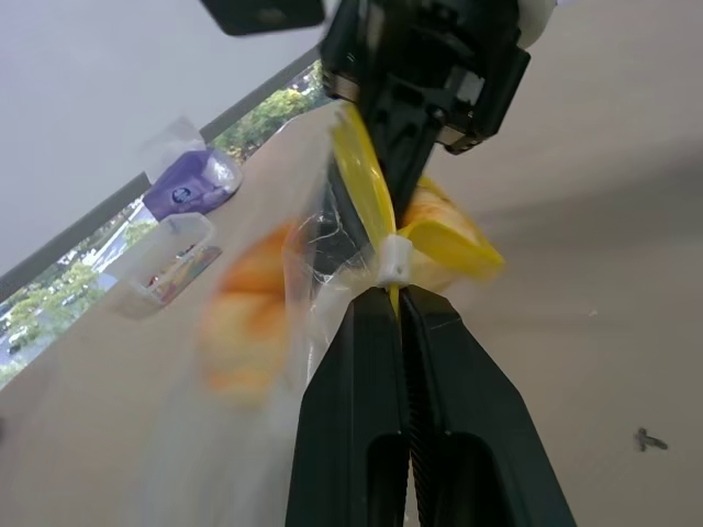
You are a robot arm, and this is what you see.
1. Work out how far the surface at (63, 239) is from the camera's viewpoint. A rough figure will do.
64 centimetres
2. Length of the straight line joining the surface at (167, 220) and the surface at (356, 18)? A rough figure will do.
45 centimetres
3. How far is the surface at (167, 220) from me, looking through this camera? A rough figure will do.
53 centimetres
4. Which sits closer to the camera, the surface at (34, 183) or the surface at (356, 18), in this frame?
The surface at (356, 18)
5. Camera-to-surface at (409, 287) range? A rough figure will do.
9 centimetres
